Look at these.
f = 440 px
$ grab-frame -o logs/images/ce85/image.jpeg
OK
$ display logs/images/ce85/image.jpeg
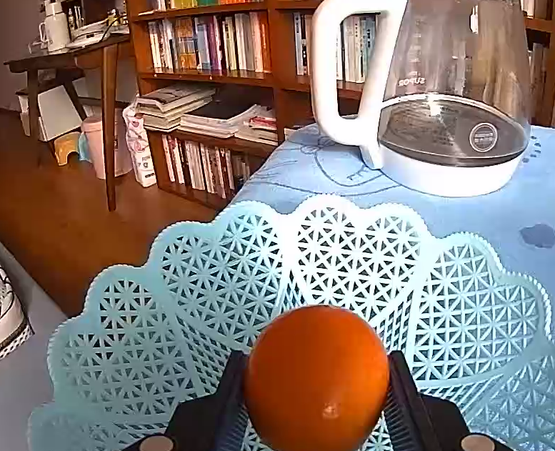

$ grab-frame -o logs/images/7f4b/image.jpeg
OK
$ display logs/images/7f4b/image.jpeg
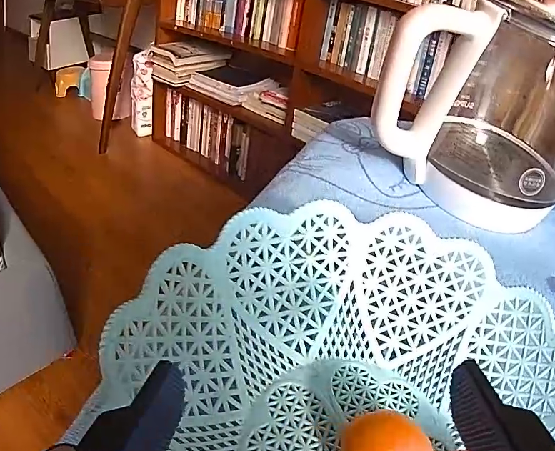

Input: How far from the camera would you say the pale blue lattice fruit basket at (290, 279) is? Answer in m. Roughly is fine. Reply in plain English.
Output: About 0.21 meters from the camera.
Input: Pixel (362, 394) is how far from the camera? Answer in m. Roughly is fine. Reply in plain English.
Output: It's about 0.20 meters away.
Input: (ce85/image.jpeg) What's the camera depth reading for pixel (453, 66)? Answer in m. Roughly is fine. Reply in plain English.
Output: Depth: 0.30 meters.
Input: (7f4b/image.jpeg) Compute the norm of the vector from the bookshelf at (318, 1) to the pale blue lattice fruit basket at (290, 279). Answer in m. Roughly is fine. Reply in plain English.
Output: Around 1.24 meters.
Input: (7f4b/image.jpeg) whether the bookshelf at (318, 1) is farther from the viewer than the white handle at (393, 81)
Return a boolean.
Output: True
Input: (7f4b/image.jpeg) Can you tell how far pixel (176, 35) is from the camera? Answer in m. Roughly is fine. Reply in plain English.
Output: Roughly 1.78 meters.
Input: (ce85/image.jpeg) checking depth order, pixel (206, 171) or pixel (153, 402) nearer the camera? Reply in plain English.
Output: Pixel (153, 402) is the nearer one.
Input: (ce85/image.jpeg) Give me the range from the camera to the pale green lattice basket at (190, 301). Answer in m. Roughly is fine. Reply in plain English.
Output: It's roughly 0.21 meters from the lens.
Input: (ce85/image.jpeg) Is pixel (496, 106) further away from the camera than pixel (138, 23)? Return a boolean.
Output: False
